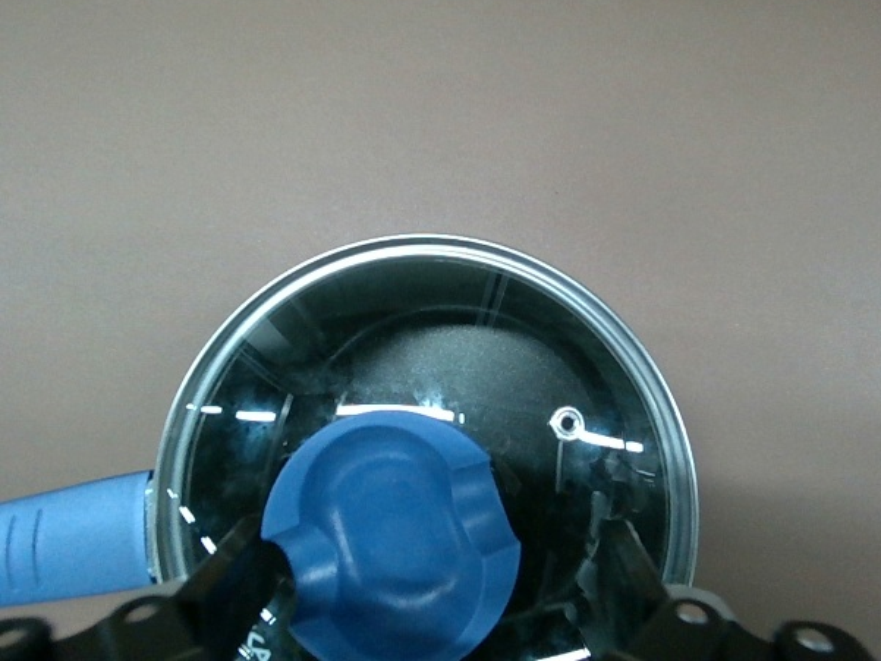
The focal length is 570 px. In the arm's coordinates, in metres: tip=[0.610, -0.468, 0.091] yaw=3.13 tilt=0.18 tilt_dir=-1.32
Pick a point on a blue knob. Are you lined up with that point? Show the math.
Blue knob: pixel (386, 518)
Where the gripper would land: (438, 530)
Offset right in the picture ≈ -0.008 m
Offset up in the picture ≈ 0.013 m
Picture right, in the arm's axes = (cos(yaw), sin(yaw)) = (cos(3.13), sin(3.13)) = (-1.000, 0.012)
Picture up, in the arm's axes = (-sin(yaw), cos(yaw)) = (-0.012, -1.000)
Move = offset right * picture right + offset up * picture up = -0.008 * (-1.000, 0.012) + 0.013 * (-0.012, -1.000) = (0.008, -0.013) m
Target = tip + move = (0.610, -0.468) + (0.008, -0.013) = (0.618, -0.481) m
Length of the move = sqrt(0.008^2 + (-0.013)^2) = 0.015 m
Lined up (within 0.02 m)? 0.015 < 0.02, so yes
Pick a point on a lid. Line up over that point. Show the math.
Lid: pixel (461, 331)
Where the gripper would land: (438, 530)
Offset right in the picture ≈ 0.004 m
Offset up in the picture ≈ 0.061 m
Picture right, in the arm's axes = (cos(yaw), sin(yaw)) = (cos(3.13), sin(3.13)) = (-1.000, 0.012)
Picture up, in the arm's axes = (-sin(yaw), cos(yaw)) = (-0.012, -1.000)
Move = offset right * picture right + offset up * picture up = 0.004 * (-1.000, 0.012) + 0.061 * (-0.012, -1.000) = (-0.005, -0.061) m
Target = tip + move = (0.610, -0.468) + (-0.005, -0.061) = (0.605, -0.529) m
Length of the move = sqrt((-0.005)^2 + (-0.061)^2) = 0.061 m
Lined up before the move (within 0.02 m)? 0.061 >= 0.02, so no
